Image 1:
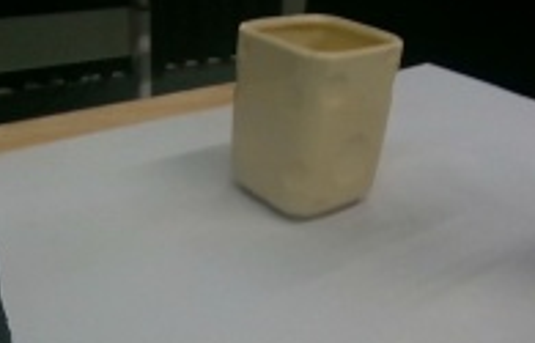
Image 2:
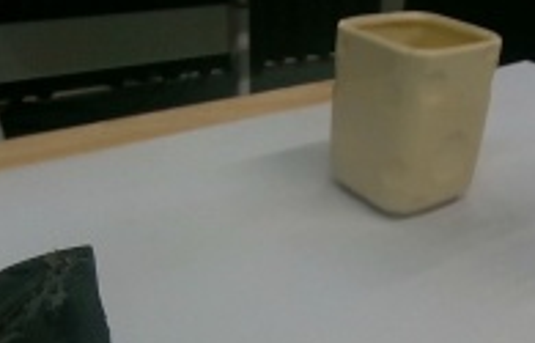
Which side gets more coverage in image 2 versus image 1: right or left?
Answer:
left
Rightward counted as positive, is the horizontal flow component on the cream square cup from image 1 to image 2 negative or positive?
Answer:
positive
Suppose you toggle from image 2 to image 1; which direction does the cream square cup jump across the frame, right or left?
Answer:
left
